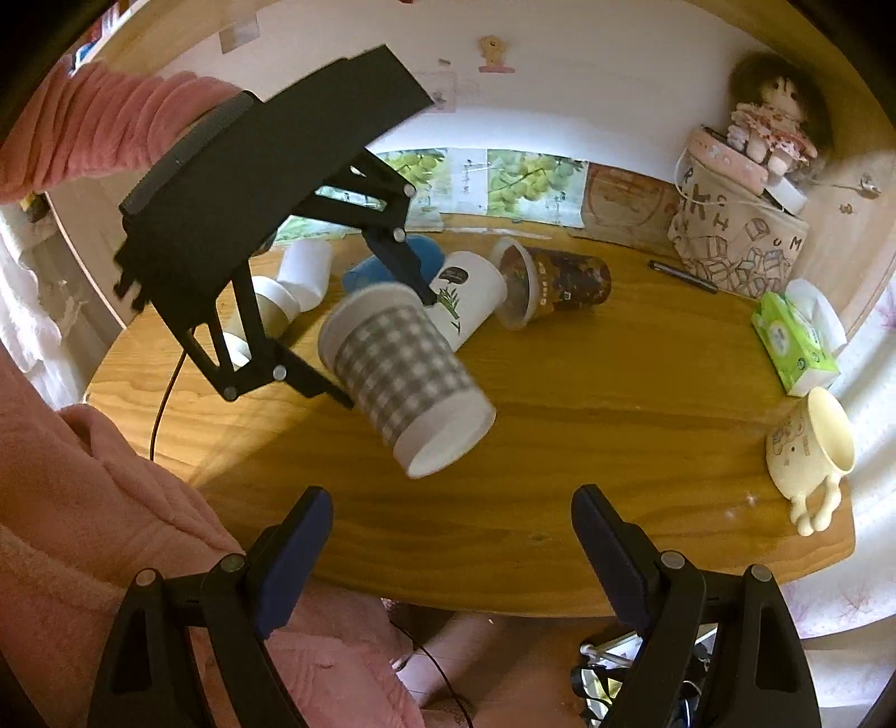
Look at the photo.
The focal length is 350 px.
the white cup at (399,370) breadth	53 mm
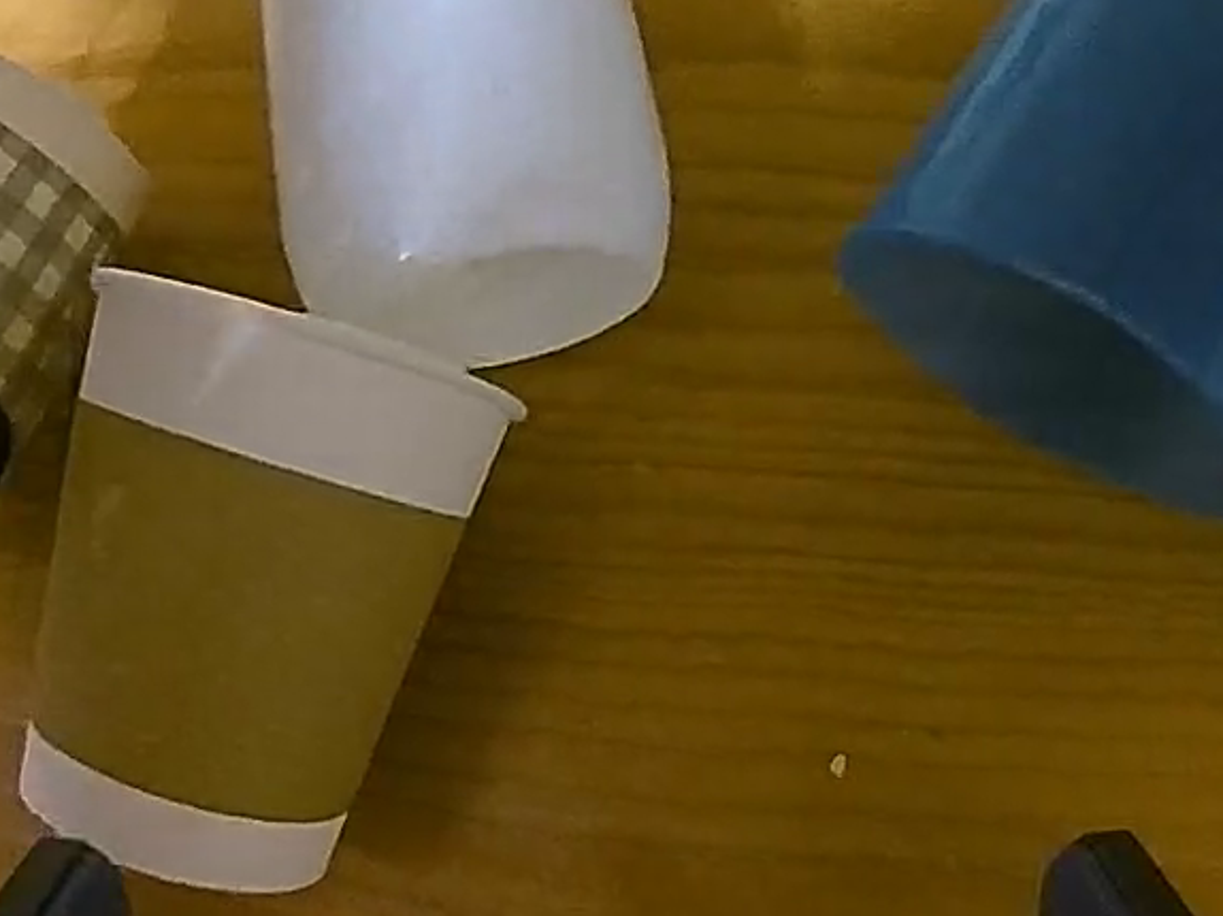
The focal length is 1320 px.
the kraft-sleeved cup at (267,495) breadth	56 mm
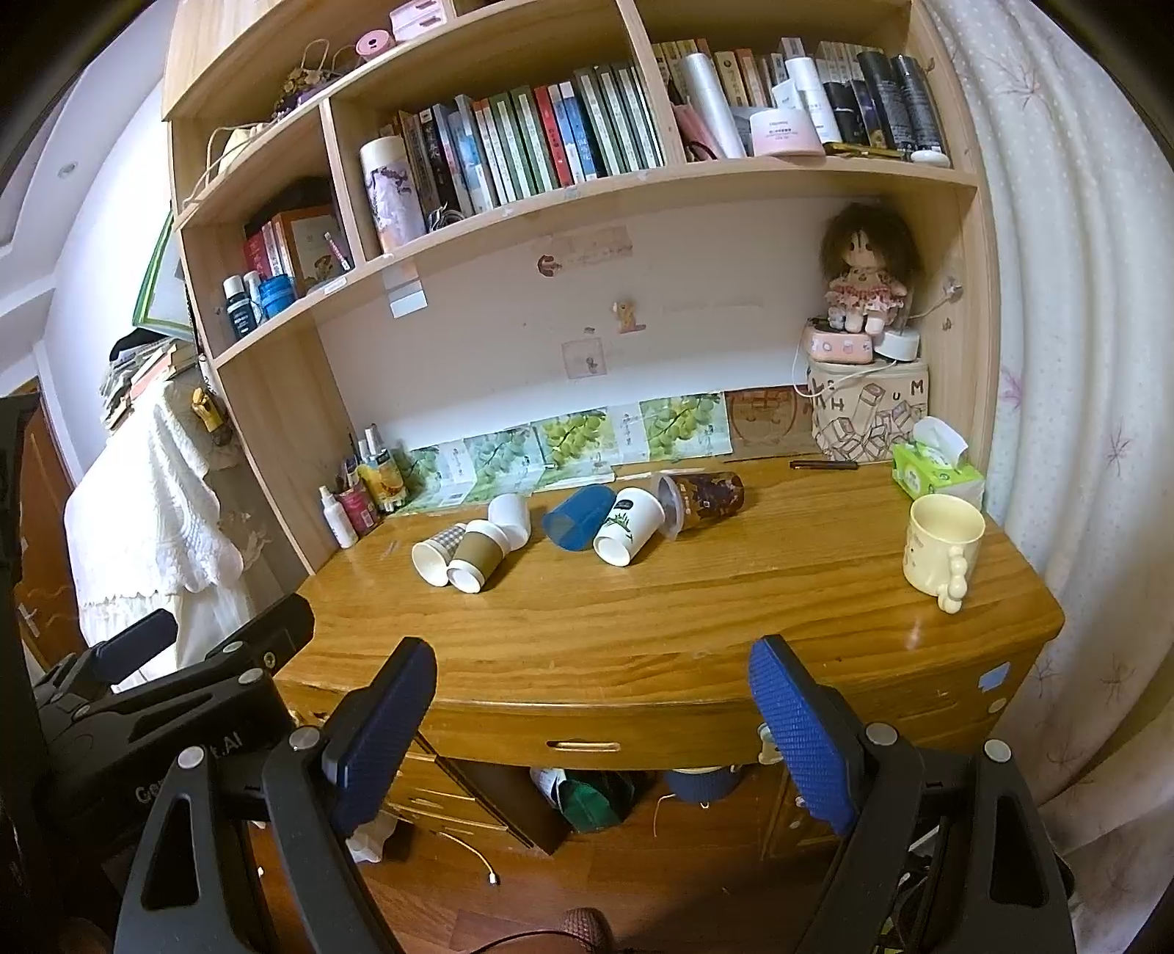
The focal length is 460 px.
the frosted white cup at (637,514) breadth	60 mm
